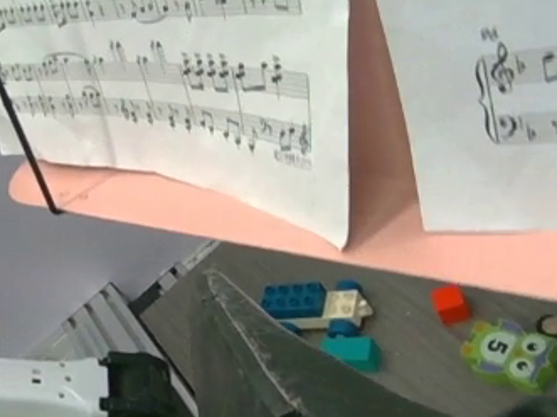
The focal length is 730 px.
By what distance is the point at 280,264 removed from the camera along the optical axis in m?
0.88

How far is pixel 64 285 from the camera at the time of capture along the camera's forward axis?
95.9 centimetres

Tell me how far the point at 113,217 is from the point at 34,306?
731mm

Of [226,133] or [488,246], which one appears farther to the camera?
[226,133]

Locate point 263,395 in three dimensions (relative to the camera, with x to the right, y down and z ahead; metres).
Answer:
(-0.002, 0.021, 0.083)

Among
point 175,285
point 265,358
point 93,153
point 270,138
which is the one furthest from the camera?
point 175,285

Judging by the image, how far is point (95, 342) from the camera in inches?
37.01

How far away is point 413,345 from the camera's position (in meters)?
0.74

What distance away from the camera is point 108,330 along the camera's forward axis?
36.86 inches

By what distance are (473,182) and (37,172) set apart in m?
0.20

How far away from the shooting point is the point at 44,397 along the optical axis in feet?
2.08

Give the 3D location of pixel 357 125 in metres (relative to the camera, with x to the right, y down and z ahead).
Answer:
(0.021, -0.024, 0.217)

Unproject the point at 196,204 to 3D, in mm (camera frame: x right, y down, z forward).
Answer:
(-31, -1, 267)

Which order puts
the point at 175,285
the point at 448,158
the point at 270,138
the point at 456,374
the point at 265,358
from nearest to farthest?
the point at 265,358 < the point at 448,158 < the point at 270,138 < the point at 456,374 < the point at 175,285

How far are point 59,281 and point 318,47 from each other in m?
0.82

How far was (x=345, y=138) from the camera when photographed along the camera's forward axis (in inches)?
8.27

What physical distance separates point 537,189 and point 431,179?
0.98 inches

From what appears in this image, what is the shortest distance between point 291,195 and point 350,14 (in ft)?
0.20

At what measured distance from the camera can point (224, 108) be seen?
245 millimetres

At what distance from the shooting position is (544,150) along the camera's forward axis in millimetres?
194

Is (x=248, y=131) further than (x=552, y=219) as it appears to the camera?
Yes

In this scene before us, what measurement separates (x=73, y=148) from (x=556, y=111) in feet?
0.65

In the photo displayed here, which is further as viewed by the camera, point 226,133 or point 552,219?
point 226,133
